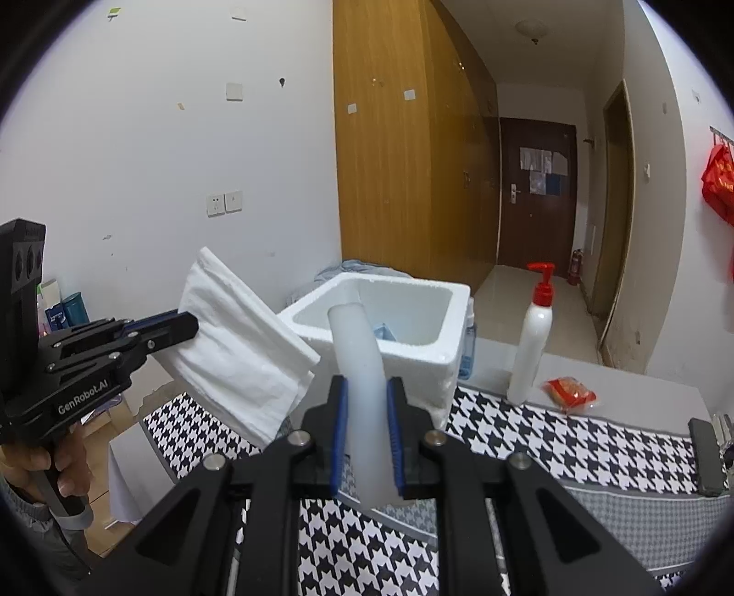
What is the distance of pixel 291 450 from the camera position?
0.232 feet

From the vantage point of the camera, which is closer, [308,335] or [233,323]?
[233,323]

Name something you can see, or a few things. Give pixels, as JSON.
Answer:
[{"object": "foam box", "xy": [375, 317]}]

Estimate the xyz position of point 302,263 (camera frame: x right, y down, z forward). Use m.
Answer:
(-0.351, -0.262, 1.473)

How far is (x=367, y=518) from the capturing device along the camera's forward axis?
0.222 metres

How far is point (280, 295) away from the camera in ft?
4.592

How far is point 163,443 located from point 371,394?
0.370 meters

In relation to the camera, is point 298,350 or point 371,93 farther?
point 371,93

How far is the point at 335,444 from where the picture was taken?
77 mm

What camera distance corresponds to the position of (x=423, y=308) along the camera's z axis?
351 mm

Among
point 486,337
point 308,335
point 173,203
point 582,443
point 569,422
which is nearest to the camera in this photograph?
point 308,335

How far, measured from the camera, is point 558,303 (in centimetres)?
237.5

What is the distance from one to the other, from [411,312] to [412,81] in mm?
1360

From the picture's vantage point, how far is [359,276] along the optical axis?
0.378m

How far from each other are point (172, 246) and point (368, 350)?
1081 millimetres

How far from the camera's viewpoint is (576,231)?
2.729 metres

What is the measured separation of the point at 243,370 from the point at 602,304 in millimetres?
2972

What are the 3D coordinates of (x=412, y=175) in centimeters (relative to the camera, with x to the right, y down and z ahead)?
(22.5, -69.2, 129.3)
